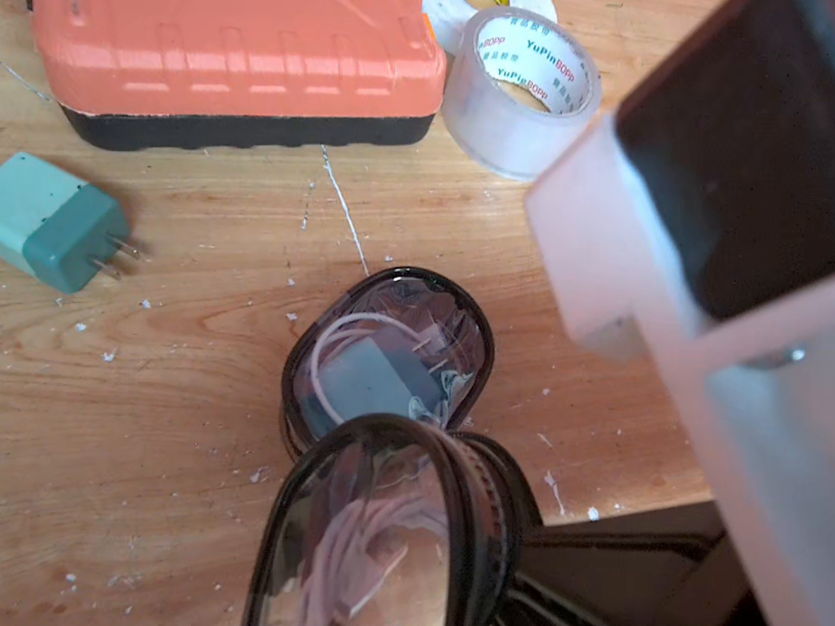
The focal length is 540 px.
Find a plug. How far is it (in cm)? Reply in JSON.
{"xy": [40, 230], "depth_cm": 21.9}
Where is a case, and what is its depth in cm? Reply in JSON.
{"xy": [223, 19], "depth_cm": 25.3}
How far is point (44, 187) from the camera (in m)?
0.227
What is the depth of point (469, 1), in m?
0.396
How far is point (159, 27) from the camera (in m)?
0.240
